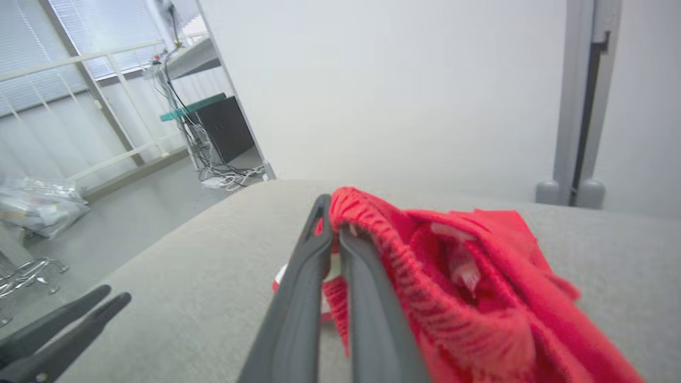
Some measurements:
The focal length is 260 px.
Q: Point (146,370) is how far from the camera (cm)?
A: 22.6
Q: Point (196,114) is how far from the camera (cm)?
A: 170.1
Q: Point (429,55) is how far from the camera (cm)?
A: 53.4
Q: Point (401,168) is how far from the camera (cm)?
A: 70.8
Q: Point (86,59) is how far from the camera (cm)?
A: 190.1
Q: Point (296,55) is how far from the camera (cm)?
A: 73.4
